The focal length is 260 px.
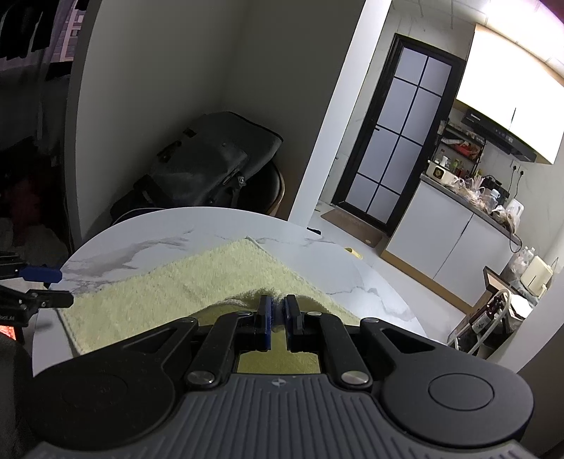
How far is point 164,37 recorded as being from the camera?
59.8cm

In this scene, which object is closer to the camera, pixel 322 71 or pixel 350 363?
pixel 350 363

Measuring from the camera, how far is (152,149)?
0.845 m

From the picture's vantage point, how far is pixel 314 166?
942 mm

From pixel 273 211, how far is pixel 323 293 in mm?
452

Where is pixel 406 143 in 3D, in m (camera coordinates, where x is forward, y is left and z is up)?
(2.110, -1.174, 0.891)

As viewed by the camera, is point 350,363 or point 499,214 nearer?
point 350,363

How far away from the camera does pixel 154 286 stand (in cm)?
30.5

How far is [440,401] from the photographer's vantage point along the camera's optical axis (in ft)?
0.137

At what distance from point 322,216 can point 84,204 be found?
202.4 cm

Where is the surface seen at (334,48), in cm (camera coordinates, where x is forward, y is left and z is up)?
(67.7, -17.8, 62.7)

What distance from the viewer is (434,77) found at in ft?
5.668

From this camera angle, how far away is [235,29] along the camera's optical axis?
0.774 meters

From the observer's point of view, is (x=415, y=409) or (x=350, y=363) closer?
(x=415, y=409)

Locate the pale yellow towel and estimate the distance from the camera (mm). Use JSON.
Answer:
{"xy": [197, 282], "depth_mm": 337}

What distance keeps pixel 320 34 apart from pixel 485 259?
1872 mm

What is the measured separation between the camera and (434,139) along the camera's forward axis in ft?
6.250

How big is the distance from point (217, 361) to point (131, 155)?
94.2 cm
